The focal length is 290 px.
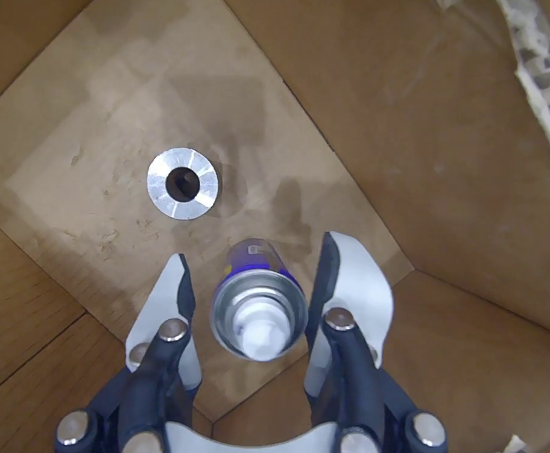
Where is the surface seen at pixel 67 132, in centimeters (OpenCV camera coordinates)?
(-14.8, -6.5, 19.9)

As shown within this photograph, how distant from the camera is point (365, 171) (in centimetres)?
19.5

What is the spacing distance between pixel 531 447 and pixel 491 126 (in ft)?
0.403

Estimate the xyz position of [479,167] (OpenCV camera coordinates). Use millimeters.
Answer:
(73, -20, 107)

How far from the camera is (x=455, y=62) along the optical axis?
87 millimetres

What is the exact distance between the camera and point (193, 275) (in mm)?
221

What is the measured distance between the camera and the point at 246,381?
0.239 metres

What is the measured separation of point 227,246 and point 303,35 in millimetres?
143

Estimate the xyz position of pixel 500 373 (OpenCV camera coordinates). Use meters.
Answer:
(0.110, 0.073, 0.139)

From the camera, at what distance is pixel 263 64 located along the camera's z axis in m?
0.205

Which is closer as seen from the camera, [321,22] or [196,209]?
[321,22]

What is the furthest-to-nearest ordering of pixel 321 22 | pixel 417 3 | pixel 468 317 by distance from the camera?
pixel 468 317, pixel 321 22, pixel 417 3

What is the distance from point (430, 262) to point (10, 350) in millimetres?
264

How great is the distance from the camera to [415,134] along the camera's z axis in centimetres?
12.6

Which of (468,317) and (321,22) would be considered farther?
(468,317)

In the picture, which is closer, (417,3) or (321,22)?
(417,3)

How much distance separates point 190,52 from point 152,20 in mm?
32

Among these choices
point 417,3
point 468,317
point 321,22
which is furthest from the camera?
point 468,317

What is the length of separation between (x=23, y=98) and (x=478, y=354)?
0.327m

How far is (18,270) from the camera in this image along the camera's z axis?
0.188m

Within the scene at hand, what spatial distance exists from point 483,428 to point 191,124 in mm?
237

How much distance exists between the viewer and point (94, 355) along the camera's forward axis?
0.193 metres

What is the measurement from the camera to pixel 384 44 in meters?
0.106
